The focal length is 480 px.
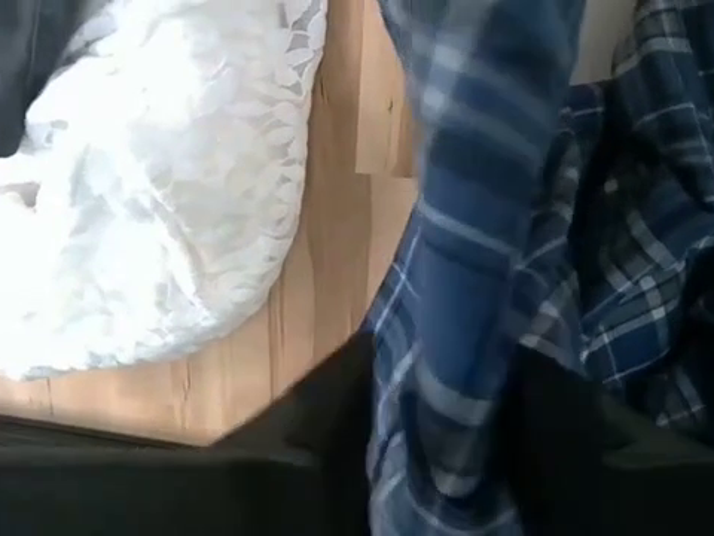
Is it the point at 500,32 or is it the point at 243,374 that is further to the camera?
the point at 243,374

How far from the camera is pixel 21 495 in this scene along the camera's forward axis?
3.6 centimetres

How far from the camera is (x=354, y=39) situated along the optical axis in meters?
0.28

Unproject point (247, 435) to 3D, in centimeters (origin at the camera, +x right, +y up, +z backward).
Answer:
(-1.4, -2.2, -6.3)

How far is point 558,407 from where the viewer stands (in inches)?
2.68

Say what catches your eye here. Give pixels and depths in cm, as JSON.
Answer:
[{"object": "plaid shirt", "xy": [470, 255], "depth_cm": 8.2}, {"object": "white cloth", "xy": [136, 177], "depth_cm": 26.0}]

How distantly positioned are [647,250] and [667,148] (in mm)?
49

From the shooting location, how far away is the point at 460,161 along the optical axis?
0.08 m

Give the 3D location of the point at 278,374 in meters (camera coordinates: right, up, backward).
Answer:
(-0.057, -0.079, -0.362)

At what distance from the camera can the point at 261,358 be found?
0.36 metres

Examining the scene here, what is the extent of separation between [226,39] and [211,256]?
11.5 cm

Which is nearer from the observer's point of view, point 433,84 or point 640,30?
point 433,84

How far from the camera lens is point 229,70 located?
25.3 cm

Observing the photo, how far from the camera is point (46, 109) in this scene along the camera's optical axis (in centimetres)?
26.3

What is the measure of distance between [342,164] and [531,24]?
0.23 meters

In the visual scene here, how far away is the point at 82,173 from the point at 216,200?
7.2 cm

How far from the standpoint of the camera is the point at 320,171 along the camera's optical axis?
1.008 ft

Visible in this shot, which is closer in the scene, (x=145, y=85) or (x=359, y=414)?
(x=359, y=414)
